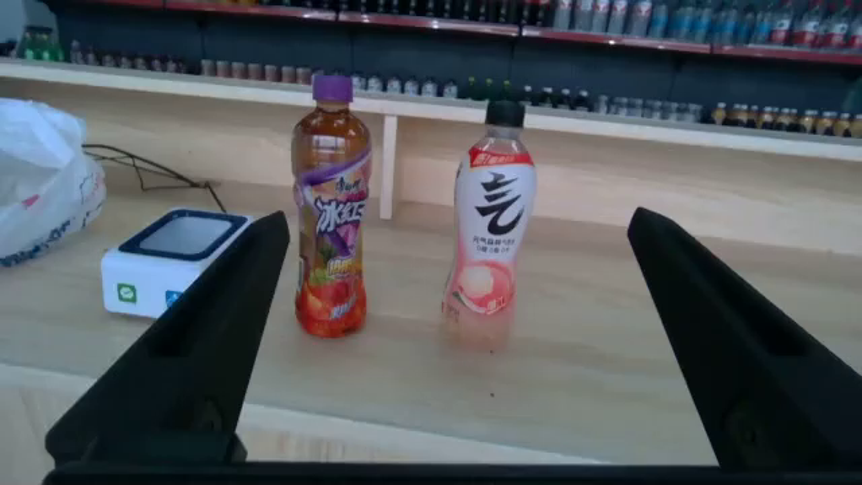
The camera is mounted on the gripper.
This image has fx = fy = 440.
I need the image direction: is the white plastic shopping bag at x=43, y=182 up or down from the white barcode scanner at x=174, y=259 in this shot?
Up

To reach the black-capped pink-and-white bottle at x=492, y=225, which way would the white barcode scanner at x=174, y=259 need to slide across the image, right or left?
Right

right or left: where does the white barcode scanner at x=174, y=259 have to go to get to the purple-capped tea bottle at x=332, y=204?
Right

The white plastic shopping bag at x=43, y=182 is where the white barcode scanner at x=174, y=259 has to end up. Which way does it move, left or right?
Left

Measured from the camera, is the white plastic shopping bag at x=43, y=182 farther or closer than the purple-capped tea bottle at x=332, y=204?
Farther

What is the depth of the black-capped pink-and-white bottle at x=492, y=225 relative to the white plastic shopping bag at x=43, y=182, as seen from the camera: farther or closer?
Closer

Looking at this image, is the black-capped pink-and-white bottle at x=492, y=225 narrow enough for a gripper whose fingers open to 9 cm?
Yes

